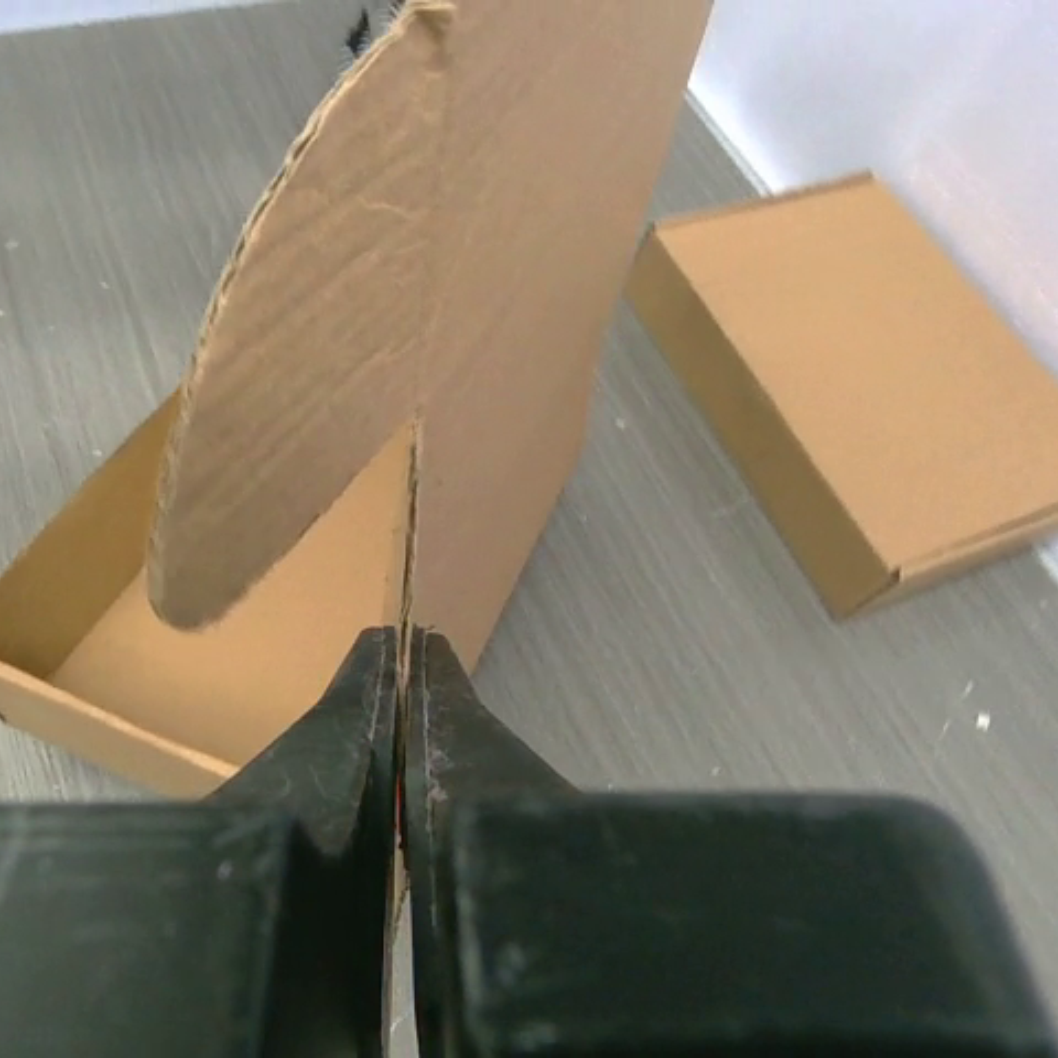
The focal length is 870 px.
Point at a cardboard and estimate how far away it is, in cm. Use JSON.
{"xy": [904, 441], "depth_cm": 48.1}
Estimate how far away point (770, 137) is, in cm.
66.6
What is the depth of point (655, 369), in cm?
56.4
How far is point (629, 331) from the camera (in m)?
0.58
